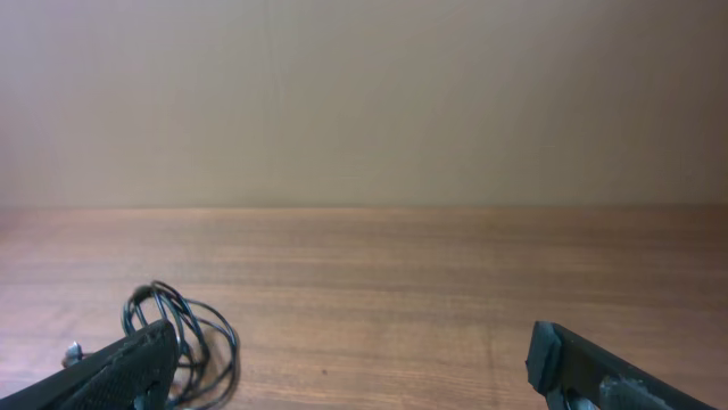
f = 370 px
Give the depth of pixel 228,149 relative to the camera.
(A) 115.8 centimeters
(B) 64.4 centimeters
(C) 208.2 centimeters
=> B
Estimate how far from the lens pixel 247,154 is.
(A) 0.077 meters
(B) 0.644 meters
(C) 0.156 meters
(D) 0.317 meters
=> B
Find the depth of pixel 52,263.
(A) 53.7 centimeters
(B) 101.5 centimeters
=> A
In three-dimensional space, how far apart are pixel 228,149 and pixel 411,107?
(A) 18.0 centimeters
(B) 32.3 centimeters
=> B
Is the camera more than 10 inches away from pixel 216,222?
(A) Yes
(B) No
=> A
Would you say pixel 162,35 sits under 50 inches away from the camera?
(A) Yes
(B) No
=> A
